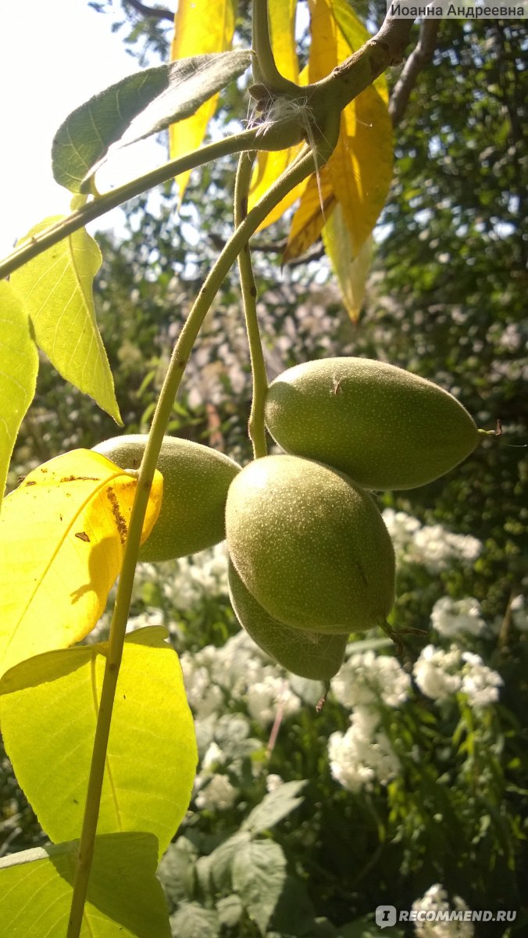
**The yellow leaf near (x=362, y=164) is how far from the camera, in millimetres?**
359

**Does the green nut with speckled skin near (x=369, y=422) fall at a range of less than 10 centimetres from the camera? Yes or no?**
No.

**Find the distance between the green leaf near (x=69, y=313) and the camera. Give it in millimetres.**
302

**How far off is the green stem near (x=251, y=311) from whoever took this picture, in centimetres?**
31.6

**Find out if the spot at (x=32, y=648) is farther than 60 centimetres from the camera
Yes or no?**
No.

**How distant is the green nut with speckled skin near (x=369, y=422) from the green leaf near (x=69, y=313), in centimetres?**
7.8

